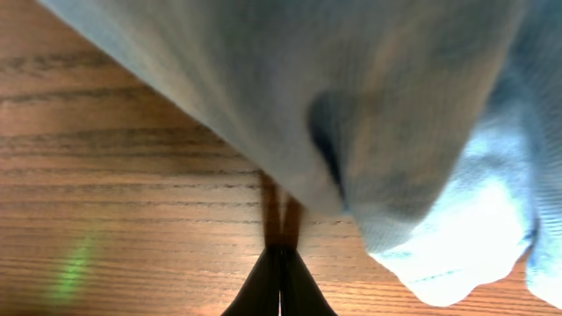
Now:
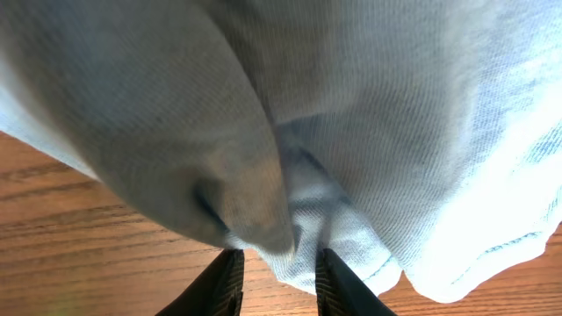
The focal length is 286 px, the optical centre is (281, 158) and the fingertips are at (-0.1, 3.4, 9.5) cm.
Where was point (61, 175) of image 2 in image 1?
[94, 73]
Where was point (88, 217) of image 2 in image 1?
[127, 140]
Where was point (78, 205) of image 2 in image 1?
[116, 123]
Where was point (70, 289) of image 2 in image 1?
[100, 227]
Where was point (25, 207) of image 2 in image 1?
[45, 116]
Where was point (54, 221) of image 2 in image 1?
[83, 141]
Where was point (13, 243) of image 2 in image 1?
[32, 163]
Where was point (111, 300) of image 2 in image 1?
[145, 246]
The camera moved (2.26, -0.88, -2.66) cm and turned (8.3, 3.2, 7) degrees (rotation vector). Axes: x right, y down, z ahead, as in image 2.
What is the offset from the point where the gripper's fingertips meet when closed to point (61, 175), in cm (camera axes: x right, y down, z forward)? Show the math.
In image 1: (94, 73)
Lens distortion: small
Without the rotation = (94, 73) rotated by (-8.3, -3.2, -7) degrees = (69, 138)
Shift in y = 138 - 175 = -37 px
Pixels from centre = 138 - 158 = -20 px
Depth = (focal length * move down - pixels from centre * move ahead) / shift = (286 * (-0.88) - (-20) * (-2.66)) / (-37) = (-251.68 - 53.2) / (-37) = -304.88 / (-37) = 8.2 cm
Right of the camera = (x - centre x) * depth / focal length = (61 - 281) * 8.2 / 286 = -6.3 cm
Down from the camera = (y - centre y) * depth / focal length = (175 - 158) * 8.2 / 286 = 0.5 cm
Offset = (right, down, depth) - fingertips = (-6.3, 0.5, 8.2) - (-0.1, 3.4, 9.5) = (-6.2, -2.9, -1.3) cm
Would the fingertips close on that exact spot? no
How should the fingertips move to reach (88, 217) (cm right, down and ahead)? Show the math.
In image 1: (127, 140)
Lens distortion: small, but the shift is too small to rely on once the turn is undone
Estimated depth ~ 9.0 cm
Right of the camera = (x - centre x) * depth / focal length = (88 - 281) * 9.0 / 286 = -6.1 cm
Down from the camera = (y - centre y) * depth / focal length = (217 - 158) * 9.0 / 286 = 1.9 cm
Offset = (right, down, depth) - fingertips = (-6.1, 1.9, 9.0) - (-0.1, 3.4, 9.5) = (-6.0, -1.5, -0.5) cm
Would the fingertips close on that exact spot? no
